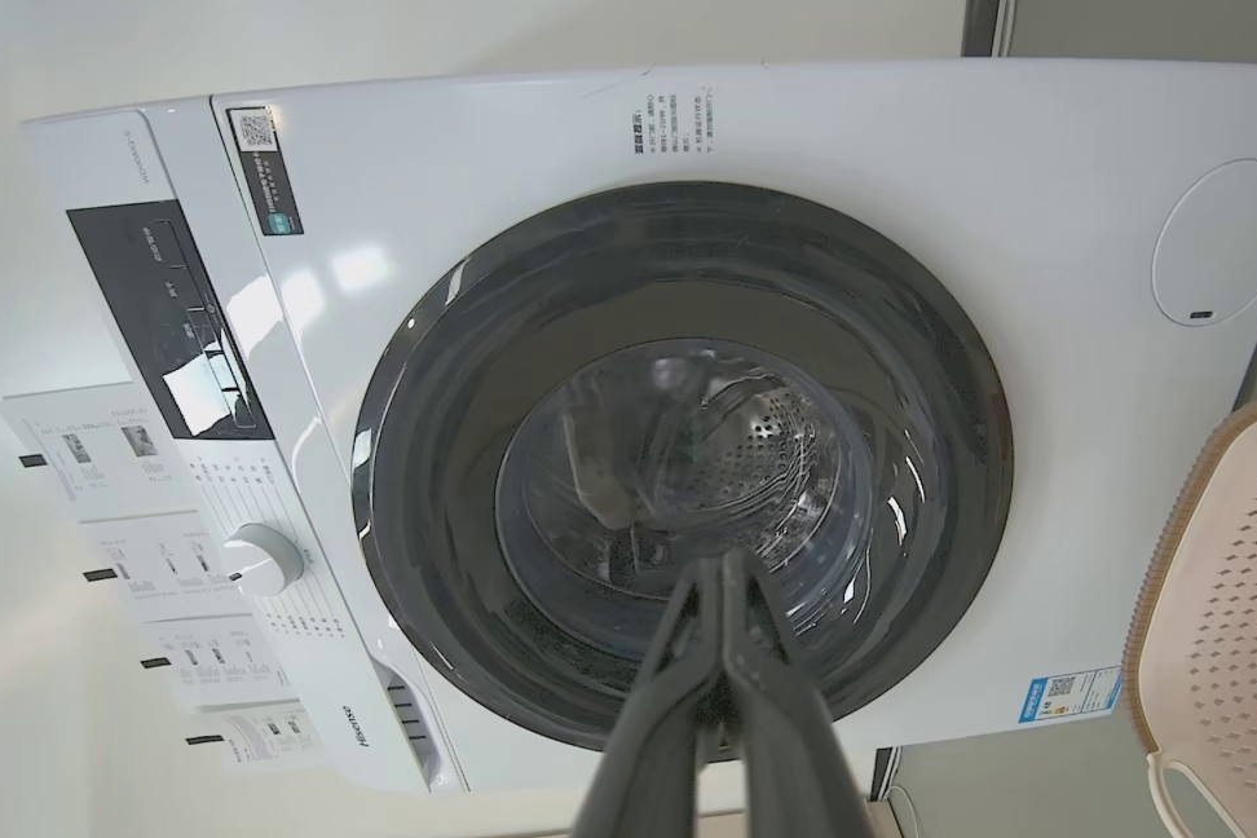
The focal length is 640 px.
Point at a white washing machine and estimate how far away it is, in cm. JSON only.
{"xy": [570, 327], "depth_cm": 39.9}
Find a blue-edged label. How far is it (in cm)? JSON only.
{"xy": [1076, 693], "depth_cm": 63.2}
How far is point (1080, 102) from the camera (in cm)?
36.5
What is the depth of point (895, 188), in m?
0.379
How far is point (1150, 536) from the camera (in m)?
0.534
